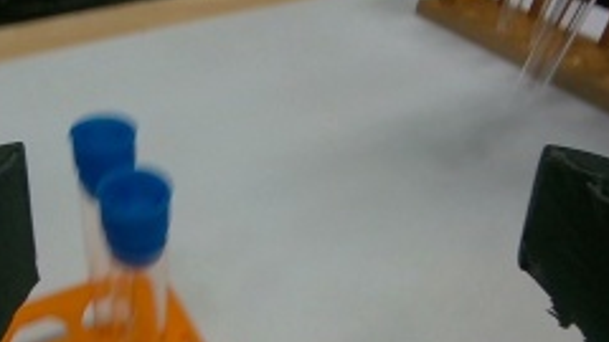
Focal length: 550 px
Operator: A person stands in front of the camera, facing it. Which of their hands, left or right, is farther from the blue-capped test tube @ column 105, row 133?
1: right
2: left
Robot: 2
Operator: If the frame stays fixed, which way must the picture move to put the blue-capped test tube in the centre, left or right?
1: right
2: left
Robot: 1
